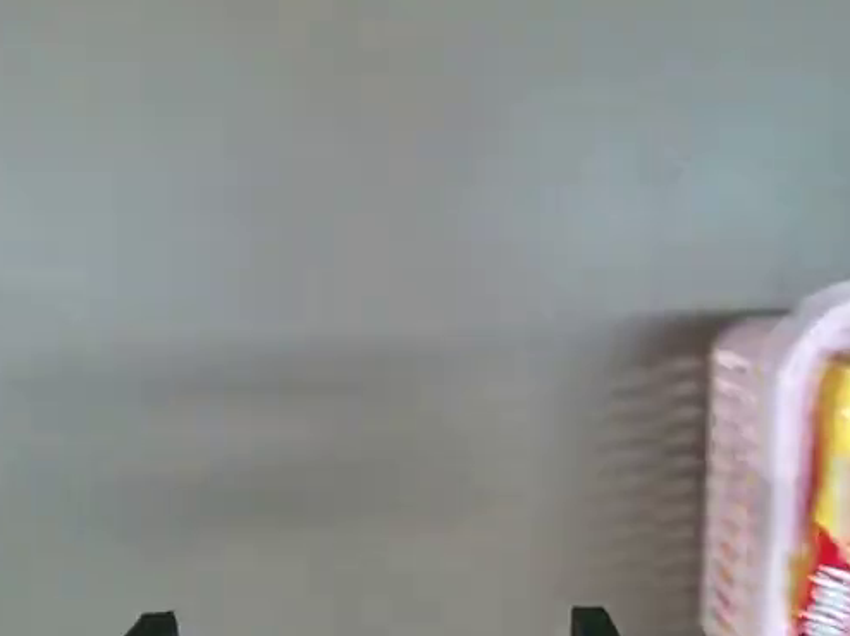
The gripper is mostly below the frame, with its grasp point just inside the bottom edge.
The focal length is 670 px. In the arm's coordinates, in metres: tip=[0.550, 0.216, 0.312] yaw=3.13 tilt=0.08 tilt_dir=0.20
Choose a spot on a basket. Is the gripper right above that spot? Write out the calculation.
Basket: at (747, 482)
Going straight down, the gripper lands at: (442, 401)
Error right in the picture ~ 0.159 m
Error up in the picture ~ -0.021 m
Picture right, in the arm's axes = (cos(yaw), sin(yaw)) = (cos(3.13), sin(3.13)) = (-1.000, 0.012)
Picture up, in the arm's axes = (-sin(yaw), cos(yaw)) = (-0.012, -1.000)
Move = error right * picture right + error up * picture up = 0.159 * (-1.000, 0.012) + (-0.021) * (-0.012, -1.000) = (-0.159, 0.023) m
Goal = tip + move = (0.550, 0.216) + (-0.159, 0.023) = (0.391, 0.239) m
Distance to move = sqrt((-0.159)**2 + 0.023**2) = 0.161 m
Lined up (within 0.02 m)? 0.161 >= 0.02, so no
